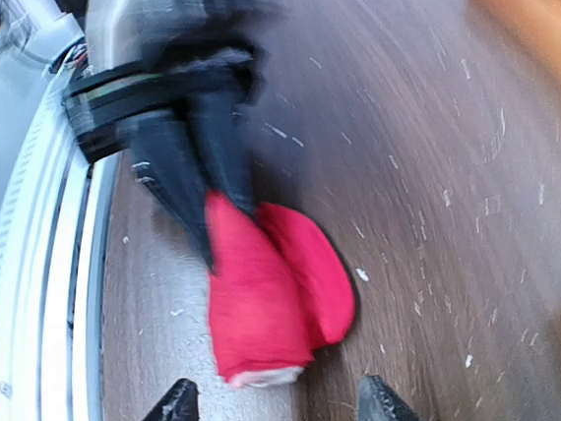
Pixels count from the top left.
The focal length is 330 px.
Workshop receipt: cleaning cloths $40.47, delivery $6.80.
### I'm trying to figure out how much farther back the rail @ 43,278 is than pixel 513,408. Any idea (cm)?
Depth difference is 7.8 cm.

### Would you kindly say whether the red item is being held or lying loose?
The red item is being held.

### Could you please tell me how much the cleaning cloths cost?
$40.47

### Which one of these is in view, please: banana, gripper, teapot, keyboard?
Gripper

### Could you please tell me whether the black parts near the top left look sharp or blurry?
They look blurry.

